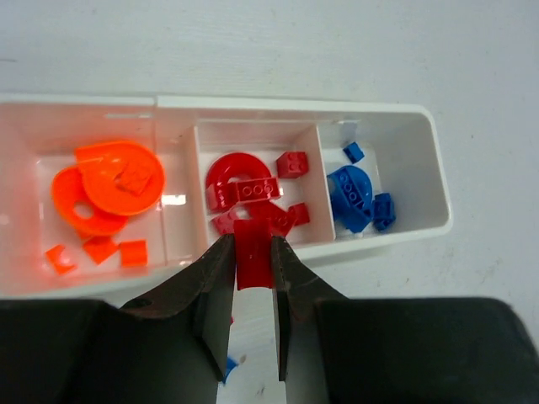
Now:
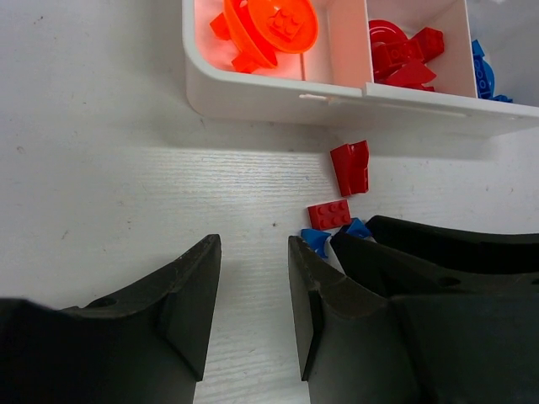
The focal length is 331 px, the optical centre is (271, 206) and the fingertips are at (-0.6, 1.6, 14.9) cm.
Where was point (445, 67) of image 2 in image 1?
[310, 187]
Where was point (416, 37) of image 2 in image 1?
[277, 162]
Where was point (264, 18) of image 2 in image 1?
[108, 182]
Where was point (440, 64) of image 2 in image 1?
[307, 183]
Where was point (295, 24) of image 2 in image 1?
[140, 180]
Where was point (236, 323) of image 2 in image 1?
out of view
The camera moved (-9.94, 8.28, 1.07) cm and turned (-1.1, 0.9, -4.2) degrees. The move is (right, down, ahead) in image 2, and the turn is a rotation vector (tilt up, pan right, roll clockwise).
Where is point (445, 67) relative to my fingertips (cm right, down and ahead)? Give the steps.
Match in image 1: (310, 187)
Lens distortion: small
With the camera's turn undone = (310, 187) rotated by (1.1, -0.9, 4.2) degrees = (306, 183)
Parallax in x = 306 - 445 = -139 px
Pixels from centre = 306 - 271 = 35 px
Depth = (focal length · move right - pixels from centre · move ahead) / parallax = (331 · (-9.94) - 35 · 1.07) / (-139) = (-3290.14 - 37.45) / (-139) = -3327.59 / (-139) = 23.9 cm
Right of the camera ≈ 12.7 cm
Down from the camera ≈ -10.2 cm
From the fingertips = (right, down, depth) - fingertips = (12.7, -10.2, 23.9) - (-0.6, 1.6, 14.9) = (13.3, -11.8, 9.0) cm
Would the fingertips close on that exact spot? no
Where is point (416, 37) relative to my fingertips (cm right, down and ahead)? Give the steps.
Match in image 1: (277, 162)
Lens distortion: small
With the camera's turn undone = (277, 162) rotated by (1.1, -0.9, 4.2) degrees = (275, 156)
Parallax in x = 275 - 416 = -141 px
Pixels from centre = 275 - 271 = 4 px
Depth = (focal length · move right - pixels from centre · move ahead) / parallax = (331 · (-9.94) - 4 · 1.07) / (-141) = (-3290.14 - 4.28) / (-141) = -3294.42 / (-141) = 23.4 cm
Right of the camera ≈ 10.3 cm
Down from the camera ≈ -12.2 cm
From the fingertips = (right, down, depth) - fingertips = (10.3, -12.2, 23.4) - (-0.6, 1.6, 14.9) = (10.9, -13.8, 8.5) cm
Would the fingertips close on that exact spot? no
